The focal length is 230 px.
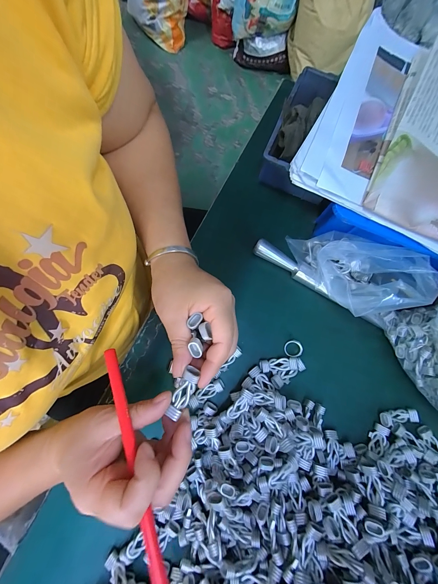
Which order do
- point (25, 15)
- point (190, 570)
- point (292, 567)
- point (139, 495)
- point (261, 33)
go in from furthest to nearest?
point (261, 33) → point (190, 570) → point (292, 567) → point (139, 495) → point (25, 15)

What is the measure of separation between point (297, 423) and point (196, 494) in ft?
0.452

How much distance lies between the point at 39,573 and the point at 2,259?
13.33 inches

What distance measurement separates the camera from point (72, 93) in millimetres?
132

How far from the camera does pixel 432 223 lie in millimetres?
220

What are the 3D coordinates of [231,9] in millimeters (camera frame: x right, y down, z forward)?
(63, -1464, 1210)

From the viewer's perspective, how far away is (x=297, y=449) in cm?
24.9

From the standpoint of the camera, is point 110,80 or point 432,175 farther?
point 432,175

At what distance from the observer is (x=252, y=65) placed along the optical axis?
1271 millimetres

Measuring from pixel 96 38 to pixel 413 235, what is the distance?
28.8cm

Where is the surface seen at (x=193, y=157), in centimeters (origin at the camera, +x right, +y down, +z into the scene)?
(-13.0, -68.8, 120.0)

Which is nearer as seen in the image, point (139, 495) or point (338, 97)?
point (139, 495)

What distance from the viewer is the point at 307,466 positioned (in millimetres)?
248

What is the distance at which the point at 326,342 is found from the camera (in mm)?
298

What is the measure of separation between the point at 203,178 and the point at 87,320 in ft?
3.688

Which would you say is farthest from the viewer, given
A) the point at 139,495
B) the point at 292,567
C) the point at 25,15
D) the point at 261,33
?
the point at 261,33

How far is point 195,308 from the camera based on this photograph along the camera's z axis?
195 millimetres

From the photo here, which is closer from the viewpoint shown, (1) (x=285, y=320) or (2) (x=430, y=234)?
(2) (x=430, y=234)

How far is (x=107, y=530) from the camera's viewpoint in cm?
25.7

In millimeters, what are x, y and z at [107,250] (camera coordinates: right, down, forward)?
(-86, -32, 180)

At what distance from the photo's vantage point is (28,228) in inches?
5.22

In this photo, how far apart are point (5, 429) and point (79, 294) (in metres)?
0.112

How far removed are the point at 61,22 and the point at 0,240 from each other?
11.3cm
